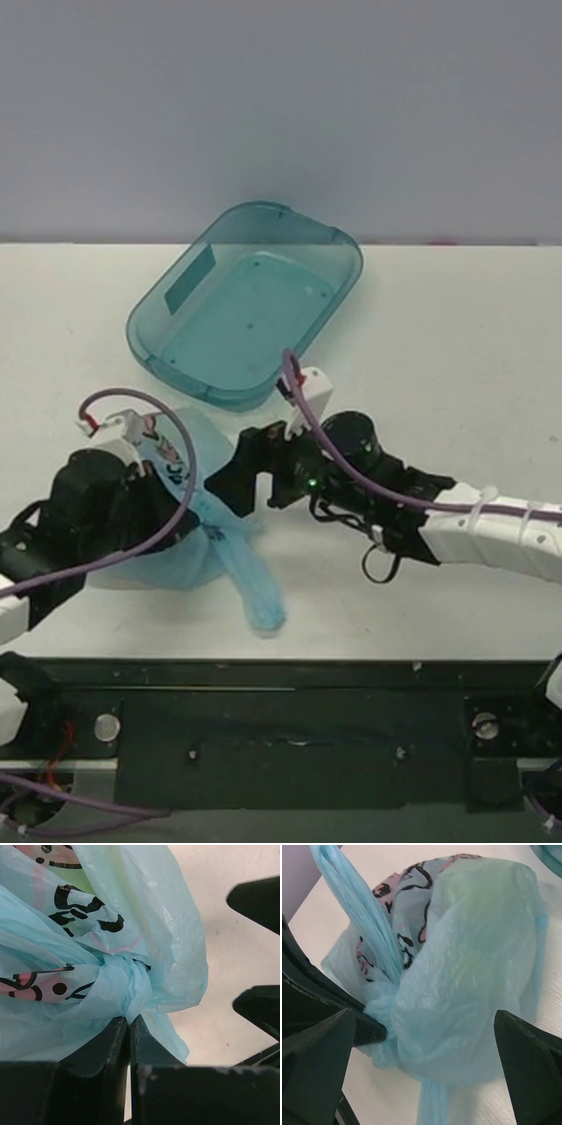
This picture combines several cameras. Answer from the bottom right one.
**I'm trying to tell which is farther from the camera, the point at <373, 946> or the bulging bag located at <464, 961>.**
Farther: the point at <373, 946>

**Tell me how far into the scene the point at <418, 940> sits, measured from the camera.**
Depth: 8.4 inches.

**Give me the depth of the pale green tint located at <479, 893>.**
The depth is 7.1 inches.

